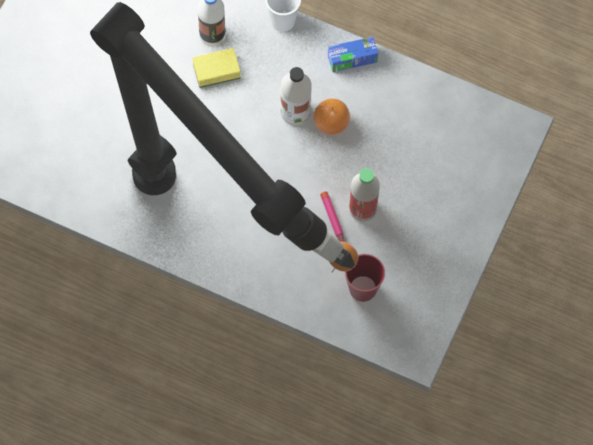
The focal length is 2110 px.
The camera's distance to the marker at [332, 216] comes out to 14.6 feet.
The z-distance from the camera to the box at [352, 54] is 15.0 feet.
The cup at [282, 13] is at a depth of 14.9 feet.
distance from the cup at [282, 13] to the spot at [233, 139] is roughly 2.3 feet
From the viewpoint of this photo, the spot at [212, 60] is 15.0 feet away.
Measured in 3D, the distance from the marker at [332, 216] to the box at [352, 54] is 1.2 feet.
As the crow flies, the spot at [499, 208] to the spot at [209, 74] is 2.3 feet.
